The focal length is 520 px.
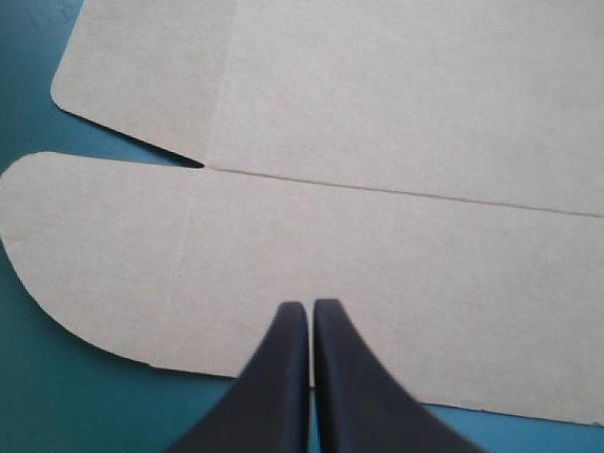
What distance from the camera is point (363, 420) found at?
0.072 meters

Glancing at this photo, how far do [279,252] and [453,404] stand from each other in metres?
0.100

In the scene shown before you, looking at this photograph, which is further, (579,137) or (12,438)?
(579,137)

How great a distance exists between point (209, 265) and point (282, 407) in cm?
17.4

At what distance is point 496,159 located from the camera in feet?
0.896

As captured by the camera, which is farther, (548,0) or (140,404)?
(548,0)

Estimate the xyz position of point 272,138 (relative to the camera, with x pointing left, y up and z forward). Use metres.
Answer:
(0.015, 0.046, 0.274)

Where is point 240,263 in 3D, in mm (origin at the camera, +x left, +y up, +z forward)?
(29, -17, 247)

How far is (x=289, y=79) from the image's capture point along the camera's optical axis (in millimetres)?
289

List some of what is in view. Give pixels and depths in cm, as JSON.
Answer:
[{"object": "long panel", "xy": [394, 269], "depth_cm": 24.8}]

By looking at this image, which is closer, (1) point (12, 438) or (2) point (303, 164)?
(1) point (12, 438)

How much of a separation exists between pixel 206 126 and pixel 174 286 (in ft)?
0.289

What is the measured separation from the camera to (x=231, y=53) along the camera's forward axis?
29.5 cm

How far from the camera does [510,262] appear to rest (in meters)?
0.251

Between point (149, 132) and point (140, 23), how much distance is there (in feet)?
0.247

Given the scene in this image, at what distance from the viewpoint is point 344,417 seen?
0.242ft

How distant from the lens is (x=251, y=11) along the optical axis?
30.4 cm

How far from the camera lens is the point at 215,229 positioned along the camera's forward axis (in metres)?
0.253
